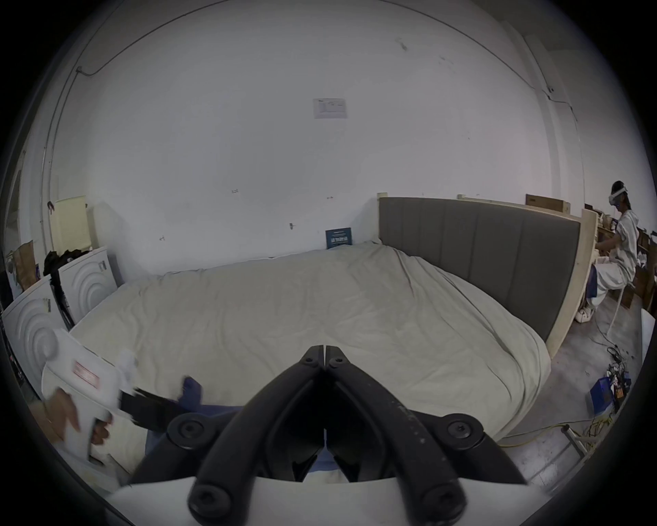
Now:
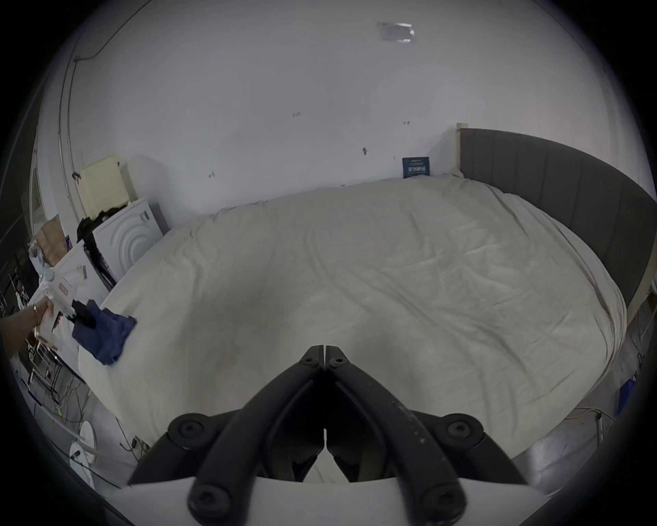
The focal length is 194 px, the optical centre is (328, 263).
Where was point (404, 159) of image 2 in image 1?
[328, 231]
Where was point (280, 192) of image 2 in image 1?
[218, 261]
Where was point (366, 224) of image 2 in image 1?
[268, 299]
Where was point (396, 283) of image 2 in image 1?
[269, 350]
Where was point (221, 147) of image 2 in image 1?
[171, 214]
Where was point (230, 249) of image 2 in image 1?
[166, 314]
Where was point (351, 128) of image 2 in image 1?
[280, 206]
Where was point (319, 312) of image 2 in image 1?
[212, 368]
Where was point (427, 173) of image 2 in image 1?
[349, 242]
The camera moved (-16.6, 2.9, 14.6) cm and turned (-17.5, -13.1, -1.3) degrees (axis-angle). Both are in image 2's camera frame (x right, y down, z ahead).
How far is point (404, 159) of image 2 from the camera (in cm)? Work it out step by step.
In image 1: (328, 231)
Lens distortion: too large to triangulate
Estimated depth ≈ 99.2 cm
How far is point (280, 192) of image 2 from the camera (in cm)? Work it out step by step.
In image 1: (218, 261)
Lens distortion: too large to triangulate
Estimated depth ≈ 113.2 cm
